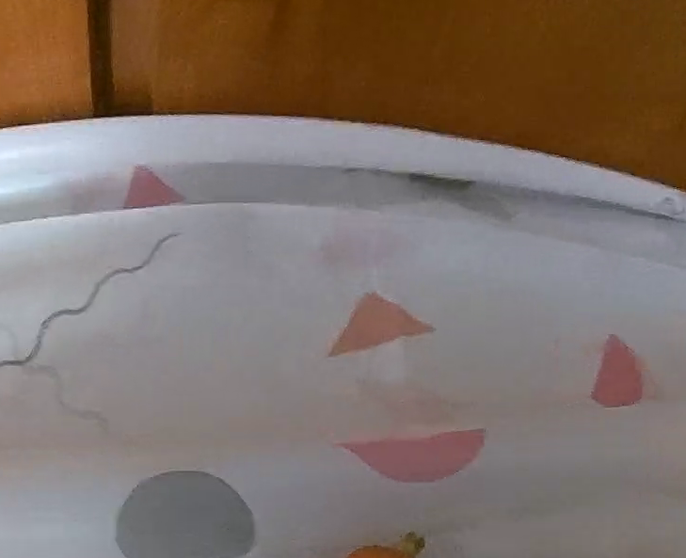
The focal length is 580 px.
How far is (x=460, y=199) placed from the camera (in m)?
0.235

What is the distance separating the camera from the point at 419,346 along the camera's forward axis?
6.97 inches

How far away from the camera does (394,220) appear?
0.687ft

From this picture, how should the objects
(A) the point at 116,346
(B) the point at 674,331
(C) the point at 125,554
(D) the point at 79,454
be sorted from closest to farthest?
(C) the point at 125,554
(D) the point at 79,454
(A) the point at 116,346
(B) the point at 674,331

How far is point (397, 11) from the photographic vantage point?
20.9 cm

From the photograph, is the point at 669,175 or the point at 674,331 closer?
the point at 674,331

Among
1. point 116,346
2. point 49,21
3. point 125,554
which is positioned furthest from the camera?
point 49,21

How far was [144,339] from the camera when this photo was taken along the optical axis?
156 millimetres

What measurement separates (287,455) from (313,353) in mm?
51

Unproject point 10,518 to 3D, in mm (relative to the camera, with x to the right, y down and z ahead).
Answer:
(-74, 47, 103)

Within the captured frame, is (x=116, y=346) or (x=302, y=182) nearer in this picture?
(x=116, y=346)

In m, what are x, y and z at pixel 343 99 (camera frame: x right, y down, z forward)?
(0.000, -0.075, 0.231)

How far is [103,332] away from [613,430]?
14.4cm

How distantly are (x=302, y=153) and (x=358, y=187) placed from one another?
0.025 metres

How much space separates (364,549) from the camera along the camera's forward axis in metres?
0.116

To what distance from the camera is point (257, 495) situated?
113mm

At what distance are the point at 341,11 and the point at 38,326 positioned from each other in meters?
0.153

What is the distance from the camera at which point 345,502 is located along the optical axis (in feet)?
0.384

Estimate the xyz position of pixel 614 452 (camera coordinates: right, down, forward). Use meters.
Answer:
(0.073, 0.043, 0.138)

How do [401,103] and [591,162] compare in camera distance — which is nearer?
[401,103]

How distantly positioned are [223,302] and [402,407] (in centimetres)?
6.1

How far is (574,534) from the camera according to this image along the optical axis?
0.133 metres
